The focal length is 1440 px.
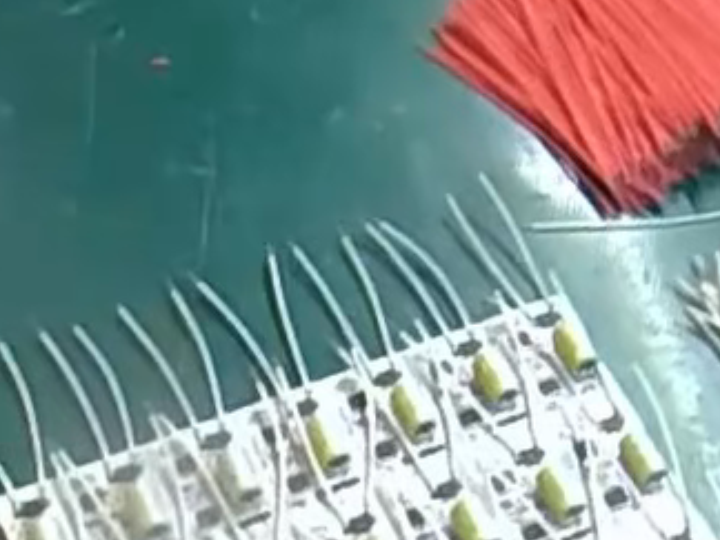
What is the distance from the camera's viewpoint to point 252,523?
0.337 meters

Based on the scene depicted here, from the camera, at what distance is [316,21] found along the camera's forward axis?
44.1 centimetres

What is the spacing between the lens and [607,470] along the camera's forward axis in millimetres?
343

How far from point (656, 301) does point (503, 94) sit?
79 millimetres

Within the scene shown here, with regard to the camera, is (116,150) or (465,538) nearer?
(465,538)

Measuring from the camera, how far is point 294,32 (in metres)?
0.437

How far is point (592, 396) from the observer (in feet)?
1.167

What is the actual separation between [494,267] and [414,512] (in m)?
0.075

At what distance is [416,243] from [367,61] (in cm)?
7.0

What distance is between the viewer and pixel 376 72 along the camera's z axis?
426 mm

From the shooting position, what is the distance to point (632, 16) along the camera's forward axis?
1.359 feet

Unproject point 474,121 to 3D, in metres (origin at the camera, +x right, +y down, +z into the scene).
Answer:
(0.032, -0.042, 0.409)

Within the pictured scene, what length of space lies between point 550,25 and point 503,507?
0.494 ft

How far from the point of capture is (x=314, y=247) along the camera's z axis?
387 millimetres

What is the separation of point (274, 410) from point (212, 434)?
0.055 feet

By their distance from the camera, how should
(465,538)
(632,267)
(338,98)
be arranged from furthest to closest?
(338,98), (632,267), (465,538)

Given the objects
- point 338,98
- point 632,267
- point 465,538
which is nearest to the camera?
point 465,538

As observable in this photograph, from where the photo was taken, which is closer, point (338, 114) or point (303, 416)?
point (303, 416)

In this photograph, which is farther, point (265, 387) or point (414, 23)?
point (414, 23)

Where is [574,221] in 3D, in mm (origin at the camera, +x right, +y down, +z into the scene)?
(59, -13, 392)

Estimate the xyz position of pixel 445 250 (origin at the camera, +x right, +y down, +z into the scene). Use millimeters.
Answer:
(23, -5, 384)

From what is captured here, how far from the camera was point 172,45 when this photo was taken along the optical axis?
0.433 metres

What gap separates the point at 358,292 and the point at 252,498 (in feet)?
0.223
